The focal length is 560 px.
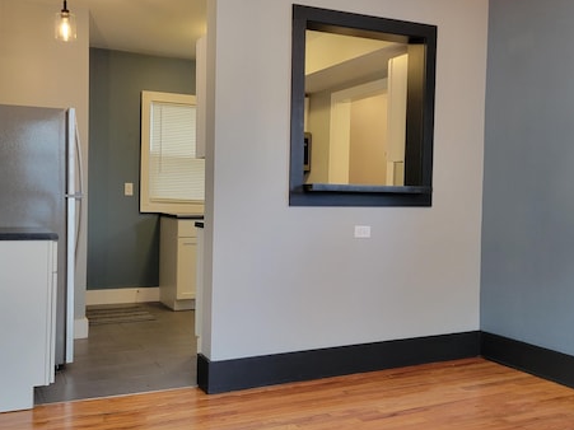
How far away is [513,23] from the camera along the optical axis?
3730mm

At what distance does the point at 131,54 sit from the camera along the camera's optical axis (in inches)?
214

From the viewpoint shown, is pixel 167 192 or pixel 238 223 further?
pixel 167 192

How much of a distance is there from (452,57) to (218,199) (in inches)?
75.1

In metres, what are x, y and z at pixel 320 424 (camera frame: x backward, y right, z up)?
(-2.72, 0.16, -1.01)

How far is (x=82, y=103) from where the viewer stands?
13.8ft

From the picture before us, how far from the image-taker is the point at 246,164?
318cm

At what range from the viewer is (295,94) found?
3277 mm

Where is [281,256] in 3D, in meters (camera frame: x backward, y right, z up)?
(-3.29, -0.03, -0.24)

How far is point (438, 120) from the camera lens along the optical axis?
12.3 feet

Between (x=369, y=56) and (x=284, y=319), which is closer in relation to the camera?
(x=284, y=319)

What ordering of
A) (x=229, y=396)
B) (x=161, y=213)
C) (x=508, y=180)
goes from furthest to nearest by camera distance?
(x=161, y=213), (x=508, y=180), (x=229, y=396)

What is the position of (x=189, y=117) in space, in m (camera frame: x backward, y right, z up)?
(-5.78, -1.03, 1.02)

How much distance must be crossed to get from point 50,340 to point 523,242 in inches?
114

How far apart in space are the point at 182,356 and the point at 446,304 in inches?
71.6

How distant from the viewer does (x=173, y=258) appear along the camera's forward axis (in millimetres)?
5216

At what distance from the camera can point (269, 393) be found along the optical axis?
10.3 feet

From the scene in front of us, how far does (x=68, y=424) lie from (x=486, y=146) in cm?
311

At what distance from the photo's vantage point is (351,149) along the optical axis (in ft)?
23.7

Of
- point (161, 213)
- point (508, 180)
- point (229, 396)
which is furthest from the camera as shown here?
point (161, 213)

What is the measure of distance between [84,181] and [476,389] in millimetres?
3050

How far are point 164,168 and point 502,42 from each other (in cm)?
335
